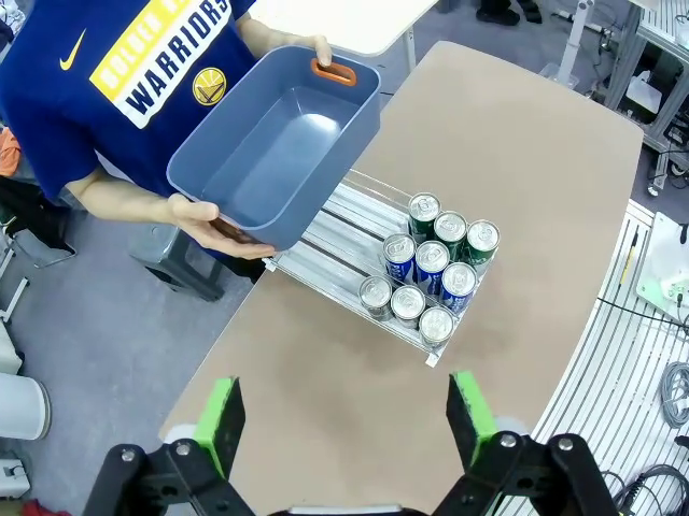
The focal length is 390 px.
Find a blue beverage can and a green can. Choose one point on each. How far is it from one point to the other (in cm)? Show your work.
Blue beverage can: pixel (432, 253), depth ≈ 57.3 cm
Green can: pixel (450, 225), depth ≈ 58.2 cm
Offset across the image ≈ 5.4 cm
Depth offset = 58.2 - 57.3 = 0.9 cm
Distance = √(offset across the image² + depth offset²) = √(5.4² + 0.9²) = 5.5 cm
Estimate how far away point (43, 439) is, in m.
1.627
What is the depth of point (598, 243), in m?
0.663
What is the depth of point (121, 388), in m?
1.662
